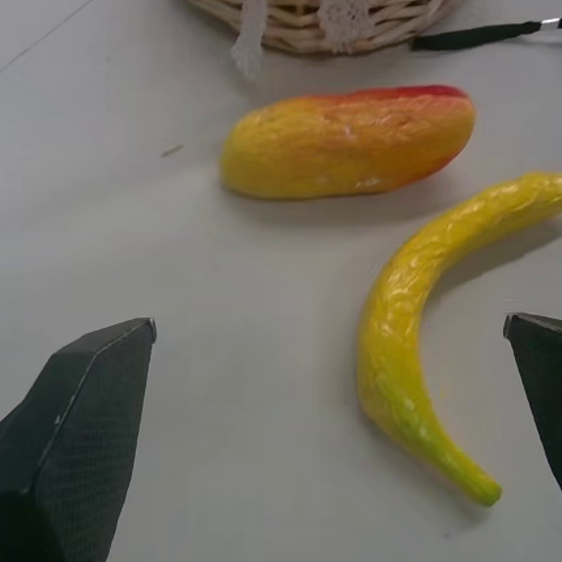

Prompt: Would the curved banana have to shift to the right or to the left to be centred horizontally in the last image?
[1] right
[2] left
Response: [2] left

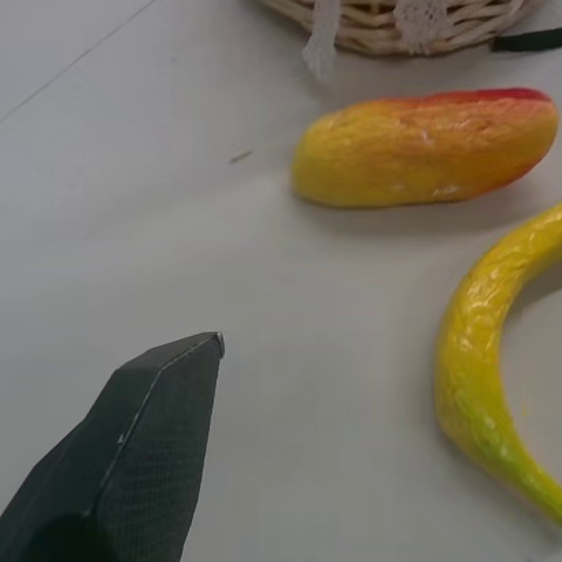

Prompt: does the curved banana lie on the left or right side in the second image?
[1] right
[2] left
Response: [1] right

